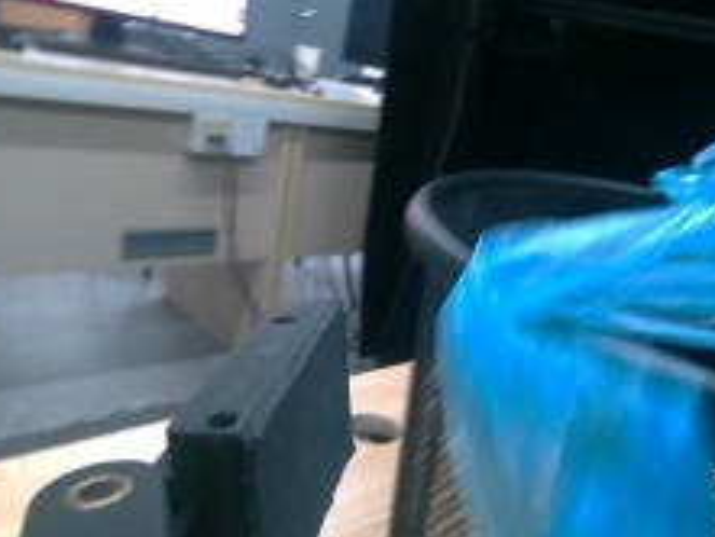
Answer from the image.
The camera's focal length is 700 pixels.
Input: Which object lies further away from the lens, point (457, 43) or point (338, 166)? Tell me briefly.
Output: Point (338, 166), I'd say.
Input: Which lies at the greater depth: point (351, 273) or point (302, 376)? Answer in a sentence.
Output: Point (351, 273) is farther.
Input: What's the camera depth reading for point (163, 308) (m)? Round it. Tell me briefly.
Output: 2.3 m, roughly.
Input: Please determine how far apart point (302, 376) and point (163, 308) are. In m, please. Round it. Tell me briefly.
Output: 2.3 m or so.
